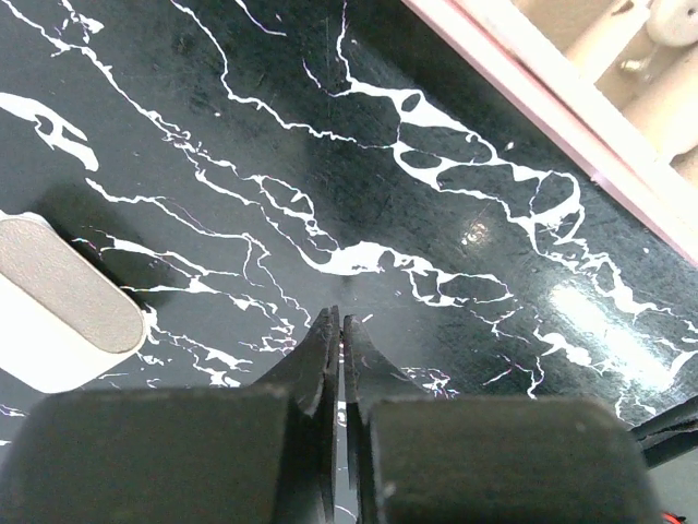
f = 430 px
Relative to the camera, the spot at pixel (505,273) sits at a depth of 17.4 centimetres.
Relative to the camera, the spot at pixel (358,270) sits at a depth of 17.7 centimetres.
Relative to the camera, the spot at pixel (498,221) sits at a depth of 16.1 centimetres.
Relative to the camera, the spot at pixel (312,219) sits at a depth of 16.6 centimetres.
Relative to the camera, the spot at pixel (232,36) sits at a depth of 13.3 centimetres.
Relative to the camera, the spot at pixel (362,185) sits at a depth of 15.7 centimetres.
The distance of the spot at pixel (498,221) from the spot at pixel (505,273) is about 2.4 centimetres.
